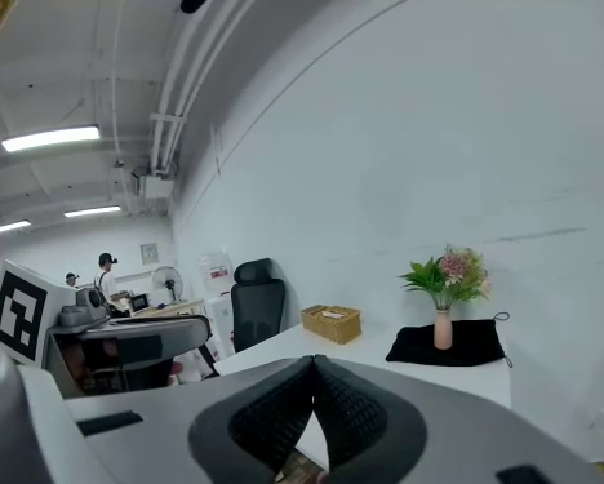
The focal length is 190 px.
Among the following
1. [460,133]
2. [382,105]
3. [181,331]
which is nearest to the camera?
[181,331]

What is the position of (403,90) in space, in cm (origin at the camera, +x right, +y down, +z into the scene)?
(36.3, -57.3, 58.0)

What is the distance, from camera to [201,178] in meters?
2.290

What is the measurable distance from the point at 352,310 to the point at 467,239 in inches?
19.59

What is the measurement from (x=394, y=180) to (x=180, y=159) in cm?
385.8

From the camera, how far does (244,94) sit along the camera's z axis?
55.44 inches

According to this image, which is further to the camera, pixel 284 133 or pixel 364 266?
pixel 284 133

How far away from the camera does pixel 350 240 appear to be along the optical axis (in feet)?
2.715

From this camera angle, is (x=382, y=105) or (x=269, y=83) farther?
(x=269, y=83)

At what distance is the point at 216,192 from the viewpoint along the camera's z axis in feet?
6.408

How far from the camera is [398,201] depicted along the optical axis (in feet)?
2.159

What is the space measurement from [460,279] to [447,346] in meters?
0.233

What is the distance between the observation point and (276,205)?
119.4 centimetres

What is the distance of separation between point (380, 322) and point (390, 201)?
1.622ft

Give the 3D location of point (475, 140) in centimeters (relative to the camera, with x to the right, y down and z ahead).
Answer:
(52.2, -32.9, 43.8)

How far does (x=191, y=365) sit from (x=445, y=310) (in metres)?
2.312

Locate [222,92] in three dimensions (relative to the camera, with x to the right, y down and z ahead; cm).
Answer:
(-85.9, -160.5, 177.0)

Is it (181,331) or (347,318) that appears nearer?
(181,331)

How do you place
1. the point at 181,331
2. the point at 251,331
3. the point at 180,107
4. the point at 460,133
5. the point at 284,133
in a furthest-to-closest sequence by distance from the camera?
1. the point at 180,107
2. the point at 251,331
3. the point at 284,133
4. the point at 460,133
5. the point at 181,331

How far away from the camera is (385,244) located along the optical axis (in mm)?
710

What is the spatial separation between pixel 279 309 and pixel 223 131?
1.710 m

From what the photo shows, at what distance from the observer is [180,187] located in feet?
11.067

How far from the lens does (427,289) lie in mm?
508
